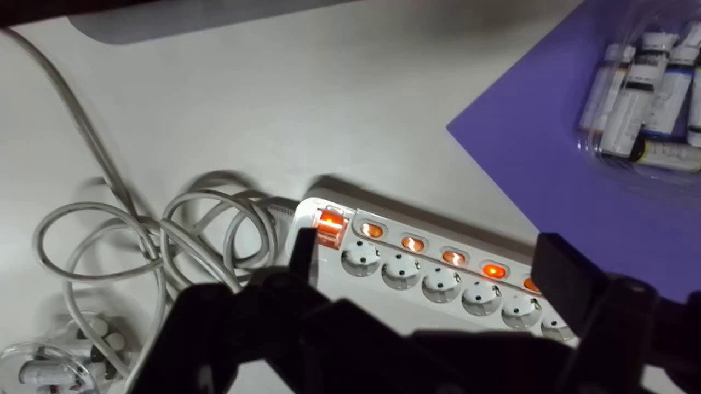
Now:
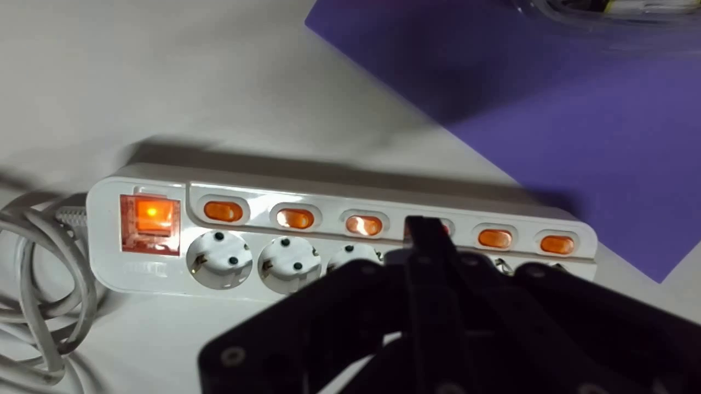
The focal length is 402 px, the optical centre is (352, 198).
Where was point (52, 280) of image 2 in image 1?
[242, 246]
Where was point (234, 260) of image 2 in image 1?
[363, 260]
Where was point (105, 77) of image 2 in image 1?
[317, 134]
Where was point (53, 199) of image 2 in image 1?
[262, 196]
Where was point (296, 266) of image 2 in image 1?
[400, 272]
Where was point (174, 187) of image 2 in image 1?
[348, 210]
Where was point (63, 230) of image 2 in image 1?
[269, 218]
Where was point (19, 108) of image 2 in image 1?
[263, 140]
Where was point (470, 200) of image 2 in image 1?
[522, 257]
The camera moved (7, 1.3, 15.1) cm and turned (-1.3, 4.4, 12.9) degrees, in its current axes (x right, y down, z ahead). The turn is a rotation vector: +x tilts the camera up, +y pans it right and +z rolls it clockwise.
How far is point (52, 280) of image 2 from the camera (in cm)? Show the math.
Match in image 1: (242, 246)
Lens distortion: small
With the camera's turn undone = (242, 246) rotated by (1.3, -4.4, -12.9) degrees = (222, 265)
Parallax in x = 222 - 52 = 170 px
Pixels from centre = 222 - 352 = -130 px
Depth = (focal length * move right - pixels from centre * move ahead) / parallax = (402 * 7 - (-130) * 15.1) / 170 = (2814 - (-1963)) / 170 = 4777 / 170 = 28.1 cm
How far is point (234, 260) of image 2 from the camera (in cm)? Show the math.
Match in image 1: (363, 260)
Lens distortion: small
With the camera's turn undone = (363, 260) rotated by (1.3, -4.4, -12.9) degrees = (345, 250)
Parallax in x = 345 - 234 = 111 px
Pixels from centre = 345 - 352 = -7 px
Depth = (focal length * move right - pixels from centre * move ahead) / parallax = (402 * 7 - (-7) * 15.1) / 111 = (2814 - (-105.7)) / 111 = 2919.7 / 111 = 26.3 cm
